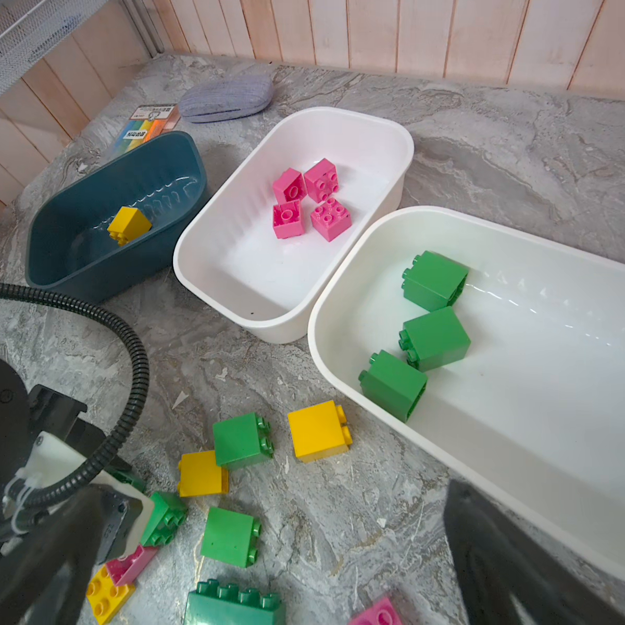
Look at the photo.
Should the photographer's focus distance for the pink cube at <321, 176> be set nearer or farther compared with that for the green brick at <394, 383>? Farther
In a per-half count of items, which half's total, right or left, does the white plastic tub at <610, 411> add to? Right
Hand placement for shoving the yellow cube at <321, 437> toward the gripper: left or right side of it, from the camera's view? Right
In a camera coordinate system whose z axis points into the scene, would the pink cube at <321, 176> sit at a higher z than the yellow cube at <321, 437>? Yes
